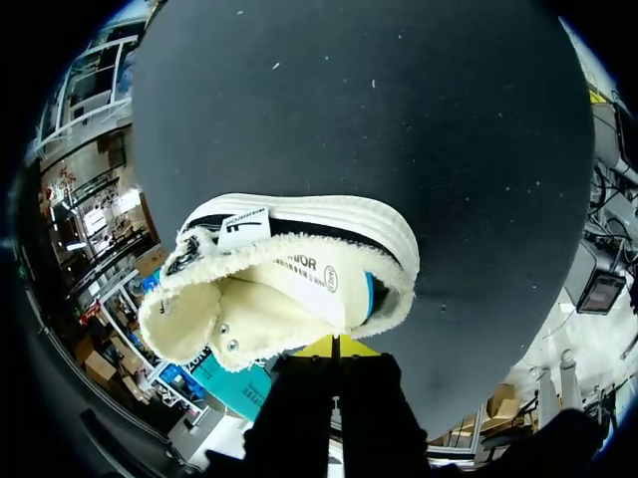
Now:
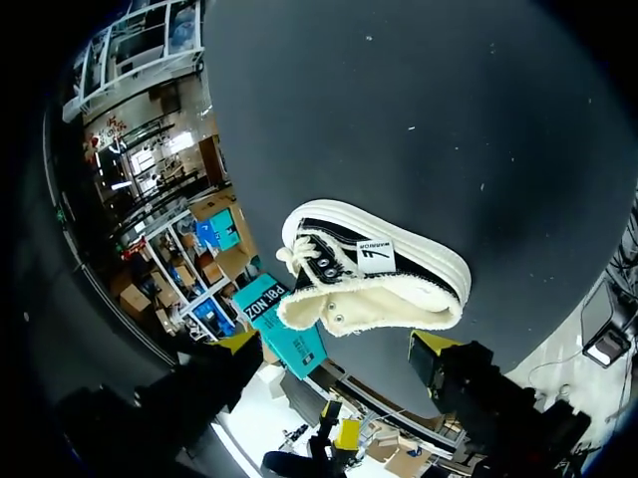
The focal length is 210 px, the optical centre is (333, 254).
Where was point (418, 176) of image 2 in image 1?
[290, 114]
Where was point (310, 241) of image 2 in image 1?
[188, 244]
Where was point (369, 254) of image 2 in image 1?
[234, 228]
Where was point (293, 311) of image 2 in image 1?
[165, 336]
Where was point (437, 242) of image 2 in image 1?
[337, 195]
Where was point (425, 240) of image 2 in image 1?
[321, 197]
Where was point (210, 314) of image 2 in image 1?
[178, 377]
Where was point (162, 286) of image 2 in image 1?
[124, 352]
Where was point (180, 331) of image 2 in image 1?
[153, 398]
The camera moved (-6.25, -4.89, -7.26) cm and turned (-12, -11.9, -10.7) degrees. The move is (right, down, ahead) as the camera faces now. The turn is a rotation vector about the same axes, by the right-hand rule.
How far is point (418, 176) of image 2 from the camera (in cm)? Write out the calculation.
Match in image 1: (290, 114)
Lens distortion: too large to triangulate
Depth ~ 16.8 cm
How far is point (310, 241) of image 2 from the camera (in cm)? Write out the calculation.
Match in image 1: (188, 244)
Lens distortion: too large to triangulate
Depth ~ 24.1 cm
